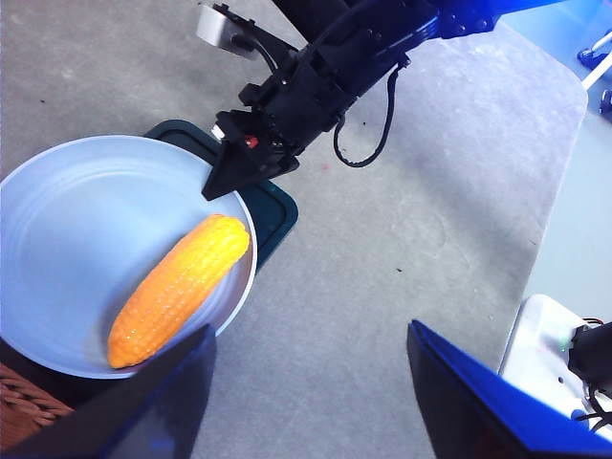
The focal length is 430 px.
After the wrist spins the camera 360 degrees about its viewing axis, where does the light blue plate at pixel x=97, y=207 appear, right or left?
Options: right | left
left
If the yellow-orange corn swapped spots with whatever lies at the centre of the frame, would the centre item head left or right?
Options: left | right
left
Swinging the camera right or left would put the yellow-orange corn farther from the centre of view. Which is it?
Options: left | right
right
